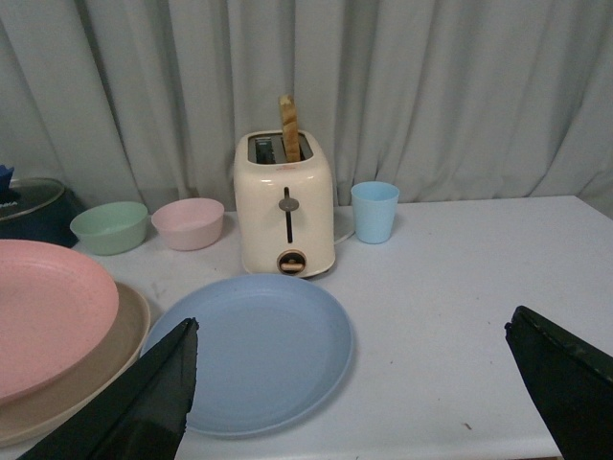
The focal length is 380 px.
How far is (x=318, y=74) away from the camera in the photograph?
0.588m

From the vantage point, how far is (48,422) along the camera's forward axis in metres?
0.338

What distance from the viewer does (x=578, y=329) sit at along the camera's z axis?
458mm

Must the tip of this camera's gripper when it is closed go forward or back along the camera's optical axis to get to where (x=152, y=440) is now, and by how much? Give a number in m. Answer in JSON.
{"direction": "back", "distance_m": 0.020}

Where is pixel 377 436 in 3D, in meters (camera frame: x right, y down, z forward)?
(0.065, 0.184, 0.345)

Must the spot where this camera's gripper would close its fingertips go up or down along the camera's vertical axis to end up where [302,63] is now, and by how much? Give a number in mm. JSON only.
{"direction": "up", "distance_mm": 284}

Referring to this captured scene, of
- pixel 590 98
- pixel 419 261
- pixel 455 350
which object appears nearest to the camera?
pixel 455 350

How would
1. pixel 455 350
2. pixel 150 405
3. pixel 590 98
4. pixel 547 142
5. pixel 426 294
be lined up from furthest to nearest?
pixel 547 142 > pixel 590 98 > pixel 426 294 > pixel 455 350 > pixel 150 405

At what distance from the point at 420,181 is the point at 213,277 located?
1.386ft

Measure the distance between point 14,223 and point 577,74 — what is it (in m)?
0.916

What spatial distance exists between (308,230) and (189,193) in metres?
0.311

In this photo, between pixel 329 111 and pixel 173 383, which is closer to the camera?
pixel 173 383

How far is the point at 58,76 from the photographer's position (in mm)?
564

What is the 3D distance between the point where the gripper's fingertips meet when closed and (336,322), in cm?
35.8

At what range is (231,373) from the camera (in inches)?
15.94

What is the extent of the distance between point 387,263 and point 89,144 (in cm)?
52.5

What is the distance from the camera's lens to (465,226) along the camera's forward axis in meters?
0.678

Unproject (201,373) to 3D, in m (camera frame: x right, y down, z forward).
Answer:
(-0.112, 0.148, 0.406)

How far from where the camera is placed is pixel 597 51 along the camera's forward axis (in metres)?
0.607

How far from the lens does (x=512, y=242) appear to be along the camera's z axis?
62.9cm

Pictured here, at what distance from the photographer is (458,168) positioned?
71.3 centimetres

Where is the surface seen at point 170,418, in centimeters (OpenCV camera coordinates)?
(-3.1, 4.2, 8.6)

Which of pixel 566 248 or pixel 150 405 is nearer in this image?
pixel 150 405

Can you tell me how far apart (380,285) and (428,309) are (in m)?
0.075

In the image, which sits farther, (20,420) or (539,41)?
(539,41)

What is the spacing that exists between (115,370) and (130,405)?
388 millimetres

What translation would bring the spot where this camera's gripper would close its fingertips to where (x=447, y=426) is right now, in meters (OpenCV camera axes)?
(0.123, 0.156, 0.252)
